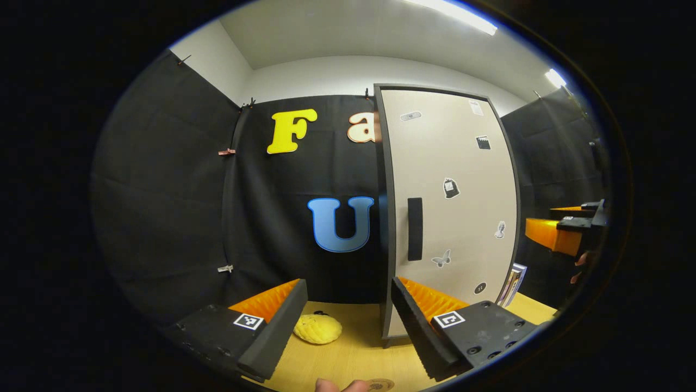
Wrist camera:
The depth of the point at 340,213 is 0.791 metres.
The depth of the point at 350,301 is 0.760 metres.
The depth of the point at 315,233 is 0.784 metres.
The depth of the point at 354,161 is 0.836 metres.
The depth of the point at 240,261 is 0.708 metres.
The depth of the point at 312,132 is 0.839 metres.
